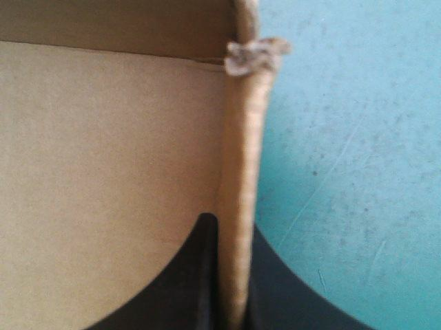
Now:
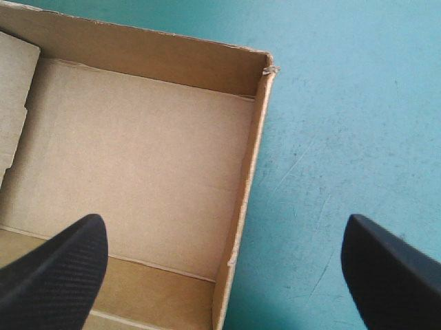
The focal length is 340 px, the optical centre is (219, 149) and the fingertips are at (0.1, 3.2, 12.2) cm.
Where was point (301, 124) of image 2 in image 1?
[322, 114]
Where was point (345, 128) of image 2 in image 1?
[409, 114]
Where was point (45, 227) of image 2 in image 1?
out of view
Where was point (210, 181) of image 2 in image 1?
[161, 231]
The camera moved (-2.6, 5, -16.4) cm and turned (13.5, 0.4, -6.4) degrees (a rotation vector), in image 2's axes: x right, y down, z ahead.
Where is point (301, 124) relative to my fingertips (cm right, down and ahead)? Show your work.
Same point in image 1: (322, 114)
Lens distortion: small
With the camera's turn undone = (322, 114) rotated by (-13.5, -0.4, 6.4) degrees = (319, 206)
Disparity in y = 206 − 124 = 82 px
Pixels from centre = 206 − 149 = 57 px
Depth = (focal length × move down − pixels from centre × move ahead) ÷ disparity = (340 × 5 − 57 × (-16.4)) ÷ 82 = (1700 − (-934.8)) ÷ 82 = 2634.8 ÷ 82 = 32.1 cm
Right of the camera = (x − centre x) × depth ÷ focal length = (301 − 219) × 32.1 ÷ 340 = 7.7 cm
Down from the camera = (y − centre y) × depth ÷ focal length = (124 − 149) × 32.1 ÷ 340 = -2.4 cm
From the fingertips = (right, down, depth) − fingertips = (7.7, -2.4, 32.1) − (0.1, 3.2, 12.2) = (7.6, -5.6, 19.9) cm
Would closing now pinch that exact spot? no
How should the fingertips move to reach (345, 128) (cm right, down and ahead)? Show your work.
Same point in image 1: (409, 114)
Lens distortion: small
With the camera's turn undone = (409, 114) rotated by (-13.5, -0.4, 6.4) degrees = (406, 216)
Disparity in y = 216 − 128 = 88 px
Pixels from centre = 216 − 149 = 67 px
Depth = (focal length × move down − pixels from centre × move ahead) ÷ disparity = (340 × 5 − 67 × (-16.4)) ÷ 88 = (1700 − (-1098.8)) ÷ 88 = 2798.8 ÷ 88 = 31.8 cm
Right of the camera = (x − centre x) × depth ÷ focal length = (345 − 219) × 31.8 ÷ 340 = 11.8 cm
Down from the camera = (y − centre y) × depth ÷ focal length = (128 − 149) × 31.8 ÷ 340 = -2.0 cm
From the fingertips = (right, down, depth) − fingertips = (11.8, -2.0, 31.8) − (0.1, 3.2, 12.2) = (11.7, -5.2, 19.6) cm
Would closing now pinch that exact spot? no
